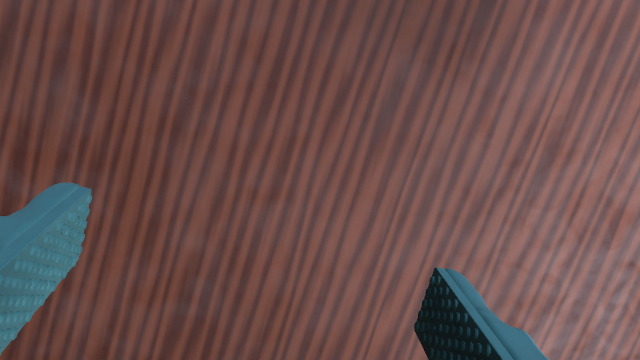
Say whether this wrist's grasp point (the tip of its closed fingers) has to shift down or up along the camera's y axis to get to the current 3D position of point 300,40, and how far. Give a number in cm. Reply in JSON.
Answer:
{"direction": "up", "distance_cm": 15.3}

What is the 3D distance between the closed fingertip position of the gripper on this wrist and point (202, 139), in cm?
36.9

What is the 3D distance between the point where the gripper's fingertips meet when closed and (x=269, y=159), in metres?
0.365

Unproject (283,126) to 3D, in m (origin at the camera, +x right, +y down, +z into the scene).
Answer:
(-0.034, -0.050, 0.536)

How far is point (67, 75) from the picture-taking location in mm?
511

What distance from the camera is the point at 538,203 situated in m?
0.574

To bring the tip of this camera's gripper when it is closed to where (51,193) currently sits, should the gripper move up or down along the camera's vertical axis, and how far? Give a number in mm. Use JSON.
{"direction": "up", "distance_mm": 23}

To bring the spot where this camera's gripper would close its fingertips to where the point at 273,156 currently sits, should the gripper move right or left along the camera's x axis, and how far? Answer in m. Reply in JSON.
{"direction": "left", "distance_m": 0.026}

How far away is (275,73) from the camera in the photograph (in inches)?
20.59

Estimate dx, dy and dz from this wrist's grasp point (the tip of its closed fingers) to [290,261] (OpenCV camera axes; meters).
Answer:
(-0.011, 0.055, 0.390)

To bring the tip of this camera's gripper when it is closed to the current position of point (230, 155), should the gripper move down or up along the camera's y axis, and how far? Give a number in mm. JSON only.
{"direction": "up", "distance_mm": 50}

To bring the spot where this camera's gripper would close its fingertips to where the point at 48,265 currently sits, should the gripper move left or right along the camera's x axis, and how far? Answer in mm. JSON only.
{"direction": "left", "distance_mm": 50}

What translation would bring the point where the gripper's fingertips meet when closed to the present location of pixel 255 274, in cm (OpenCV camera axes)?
(-4.7, 6.9, 39.1)

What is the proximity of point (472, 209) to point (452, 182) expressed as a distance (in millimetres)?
36

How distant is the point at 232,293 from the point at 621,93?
0.430 m

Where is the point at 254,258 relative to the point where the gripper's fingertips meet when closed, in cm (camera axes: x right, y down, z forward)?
(-4.7, 5.2, 38.6)

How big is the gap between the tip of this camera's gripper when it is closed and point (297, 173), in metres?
0.368

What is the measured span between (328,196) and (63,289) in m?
0.279

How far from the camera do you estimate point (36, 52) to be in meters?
0.504

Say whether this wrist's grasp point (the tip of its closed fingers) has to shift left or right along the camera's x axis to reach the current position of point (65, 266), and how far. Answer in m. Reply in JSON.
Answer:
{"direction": "left", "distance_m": 0.054}
